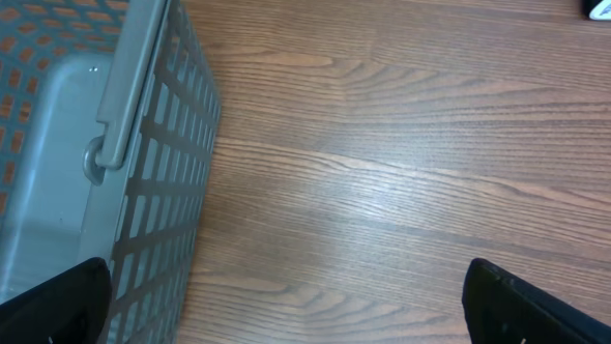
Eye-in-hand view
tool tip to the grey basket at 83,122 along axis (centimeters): 34.4
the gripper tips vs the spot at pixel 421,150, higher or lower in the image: lower
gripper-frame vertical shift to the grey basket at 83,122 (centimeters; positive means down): 7.9
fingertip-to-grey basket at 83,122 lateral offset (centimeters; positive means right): -26.1
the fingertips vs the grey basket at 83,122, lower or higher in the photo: lower
